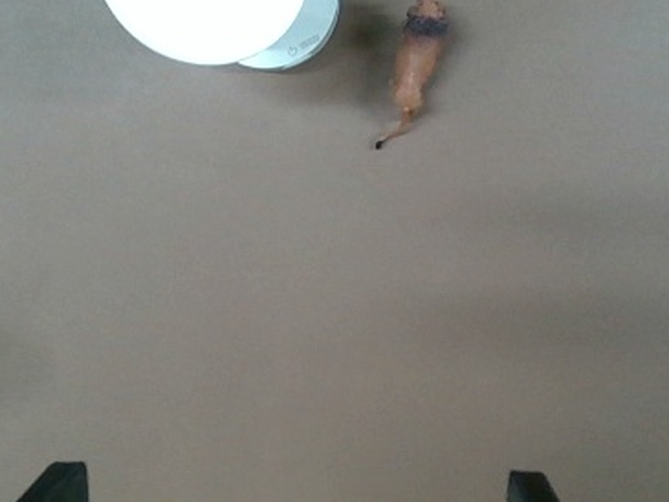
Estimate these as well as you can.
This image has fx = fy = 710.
[request] Compute the depth of point (222, 19) in camera coordinates. I need it in cm.
[reply] Approximately 38.4 centimetres
[request] Looking at this photo, what's the depth of point (666, 123) (cm)?
[reply] Approximately 60.1 centimetres
[request] How much distance separates the camera from point (286, 363) (cm)?
[reply] Approximately 65.4 centimetres
[request] For this image, determine the depth of point (585, 24). I need it in cm.
[reply] Approximately 58.8 centimetres
